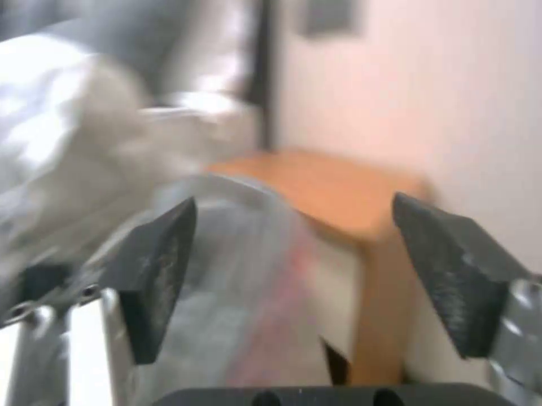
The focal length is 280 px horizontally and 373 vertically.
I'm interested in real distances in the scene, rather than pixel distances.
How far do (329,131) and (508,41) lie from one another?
1.219ft

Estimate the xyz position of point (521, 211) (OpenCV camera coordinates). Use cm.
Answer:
(48.4, 1.5, 52.3)

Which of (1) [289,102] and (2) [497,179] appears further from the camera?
(1) [289,102]

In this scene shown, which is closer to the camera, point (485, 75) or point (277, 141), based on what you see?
point (485, 75)

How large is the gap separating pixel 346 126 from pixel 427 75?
0.194 meters

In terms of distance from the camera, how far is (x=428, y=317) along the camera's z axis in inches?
26.65

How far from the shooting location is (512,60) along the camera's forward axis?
18.99 inches

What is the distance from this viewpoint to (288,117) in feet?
2.615

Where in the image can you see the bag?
(248, 293)

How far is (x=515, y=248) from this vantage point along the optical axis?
542 millimetres

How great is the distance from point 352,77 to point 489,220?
0.375 m

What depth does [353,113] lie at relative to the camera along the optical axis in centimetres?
67.9

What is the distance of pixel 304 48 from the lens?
721mm

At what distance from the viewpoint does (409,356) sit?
737 mm

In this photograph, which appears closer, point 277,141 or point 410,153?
point 410,153

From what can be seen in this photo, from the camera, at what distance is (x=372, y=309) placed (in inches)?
19.33

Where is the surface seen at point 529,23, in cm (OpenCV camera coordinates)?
(43.8, -22.5, 46.0)

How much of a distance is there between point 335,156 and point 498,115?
1.118 feet
